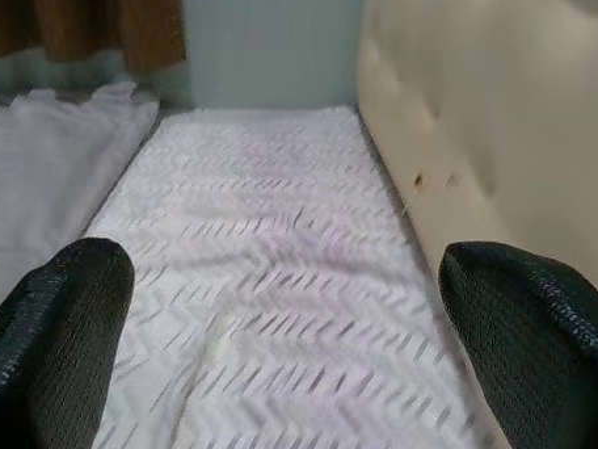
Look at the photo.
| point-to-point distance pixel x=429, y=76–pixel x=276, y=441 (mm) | 409 |
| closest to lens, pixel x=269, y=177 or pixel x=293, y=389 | pixel x=293, y=389 |
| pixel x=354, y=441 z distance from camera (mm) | 415 |
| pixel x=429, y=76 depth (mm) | 595 |
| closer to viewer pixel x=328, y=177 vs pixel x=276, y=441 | pixel x=276, y=441 |
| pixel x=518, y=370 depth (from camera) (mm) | 81 |
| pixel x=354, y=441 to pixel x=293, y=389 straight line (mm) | 67 |
